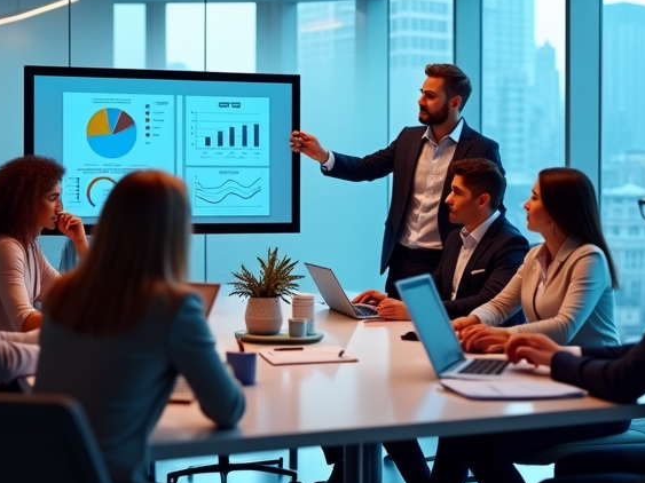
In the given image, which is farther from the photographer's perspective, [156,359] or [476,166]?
[476,166]

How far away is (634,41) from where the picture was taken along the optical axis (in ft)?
19.9

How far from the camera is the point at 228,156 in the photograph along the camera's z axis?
6028 mm

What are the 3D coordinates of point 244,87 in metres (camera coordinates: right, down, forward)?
(-0.46, -0.91, 6.02)

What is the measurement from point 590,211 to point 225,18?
149 inches

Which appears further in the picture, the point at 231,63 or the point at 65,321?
the point at 231,63

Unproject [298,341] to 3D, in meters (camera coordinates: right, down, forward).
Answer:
(-0.08, 0.31, 3.22)

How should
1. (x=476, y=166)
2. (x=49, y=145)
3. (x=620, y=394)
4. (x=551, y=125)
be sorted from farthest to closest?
(x=551, y=125) → (x=49, y=145) → (x=476, y=166) → (x=620, y=394)

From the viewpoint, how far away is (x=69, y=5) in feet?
19.8

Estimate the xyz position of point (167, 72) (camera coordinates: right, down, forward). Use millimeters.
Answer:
(-878, -959, 5802)

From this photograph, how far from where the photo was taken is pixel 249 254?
6.57 metres

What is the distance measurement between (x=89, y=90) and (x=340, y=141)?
1.87 metres

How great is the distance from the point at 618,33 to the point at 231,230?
2.61 meters

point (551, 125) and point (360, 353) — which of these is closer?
point (360, 353)

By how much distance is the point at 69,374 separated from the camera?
2.01 metres

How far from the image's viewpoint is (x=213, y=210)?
6.01 metres

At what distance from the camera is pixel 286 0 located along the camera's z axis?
21.7ft

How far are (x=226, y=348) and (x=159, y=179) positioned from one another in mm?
1176

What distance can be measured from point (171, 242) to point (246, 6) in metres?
4.67

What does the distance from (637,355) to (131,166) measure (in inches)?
156

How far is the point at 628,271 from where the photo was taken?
6099 millimetres

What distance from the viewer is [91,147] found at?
18.6 ft

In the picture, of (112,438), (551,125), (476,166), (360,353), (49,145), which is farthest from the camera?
(551,125)
